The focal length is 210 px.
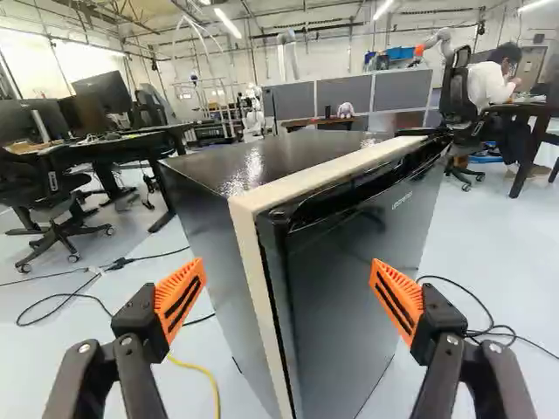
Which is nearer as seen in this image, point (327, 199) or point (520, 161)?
point (327, 199)

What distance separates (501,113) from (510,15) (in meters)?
6.790

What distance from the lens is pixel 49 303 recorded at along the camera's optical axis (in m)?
1.178

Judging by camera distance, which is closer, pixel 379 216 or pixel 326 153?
pixel 379 216

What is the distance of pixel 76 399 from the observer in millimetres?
78

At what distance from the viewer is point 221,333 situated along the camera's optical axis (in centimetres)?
93.0

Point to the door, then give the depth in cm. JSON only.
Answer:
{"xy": [353, 288], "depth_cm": 30.2}

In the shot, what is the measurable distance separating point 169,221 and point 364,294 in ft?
6.966

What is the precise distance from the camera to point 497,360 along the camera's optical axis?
9.2 centimetres

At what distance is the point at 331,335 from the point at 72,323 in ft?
4.704

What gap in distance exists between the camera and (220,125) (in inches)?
202.21

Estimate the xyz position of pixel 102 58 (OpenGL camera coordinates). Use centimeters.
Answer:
(-404.4, 350.6, -438.5)

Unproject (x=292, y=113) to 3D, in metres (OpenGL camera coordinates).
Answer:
(0.065, 1.605, -3.194)

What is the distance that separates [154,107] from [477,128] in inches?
124.87

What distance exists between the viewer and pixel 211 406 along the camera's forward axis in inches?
27.35

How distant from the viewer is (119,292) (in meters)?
1.220

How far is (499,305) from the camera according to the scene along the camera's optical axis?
3.086ft

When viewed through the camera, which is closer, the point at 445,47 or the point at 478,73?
the point at 478,73
